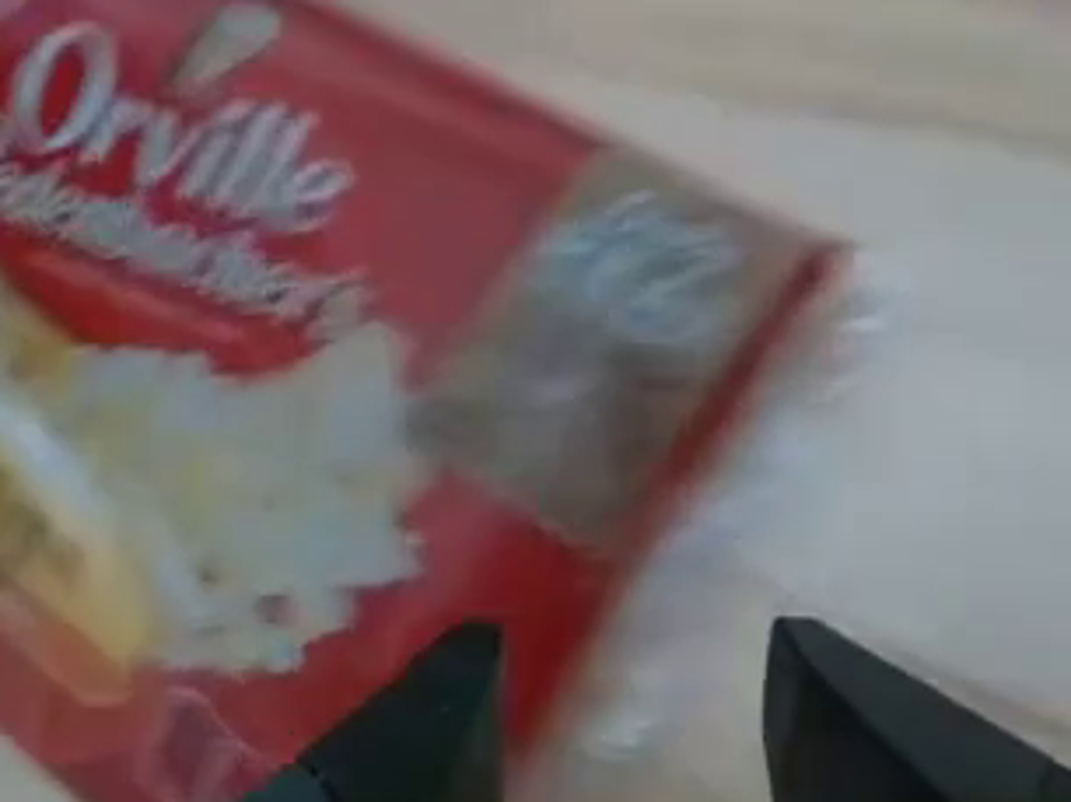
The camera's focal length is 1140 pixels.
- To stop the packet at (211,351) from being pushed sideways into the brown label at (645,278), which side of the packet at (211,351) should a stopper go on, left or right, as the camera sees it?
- right
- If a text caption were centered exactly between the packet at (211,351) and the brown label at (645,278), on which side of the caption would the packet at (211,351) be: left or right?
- left
